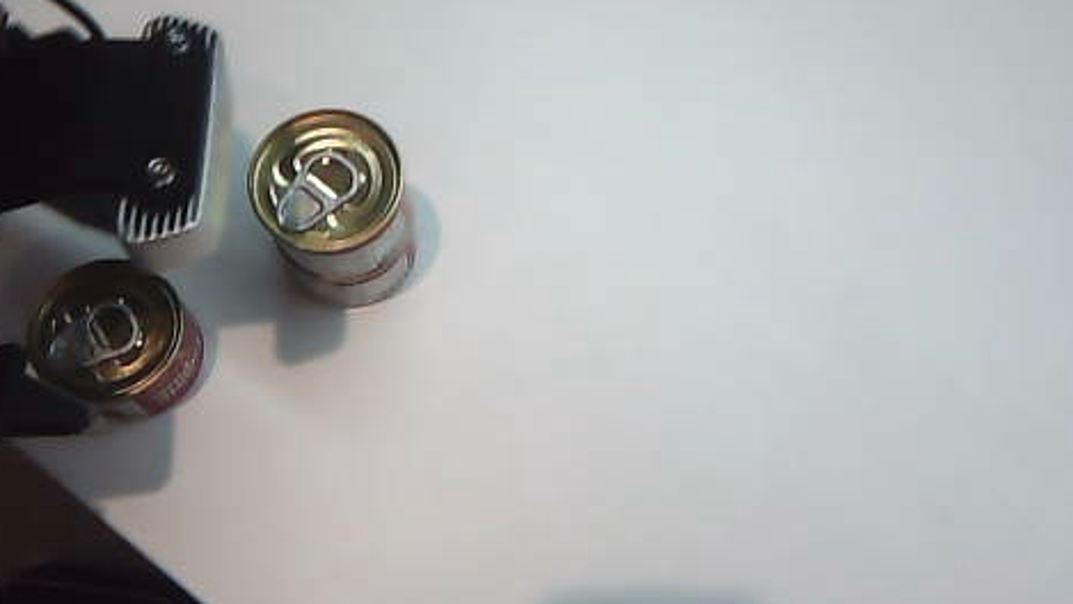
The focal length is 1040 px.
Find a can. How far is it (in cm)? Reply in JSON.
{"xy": [115, 339], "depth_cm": 37.7}
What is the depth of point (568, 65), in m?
0.469
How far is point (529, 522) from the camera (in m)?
0.397
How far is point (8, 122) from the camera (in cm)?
27.9
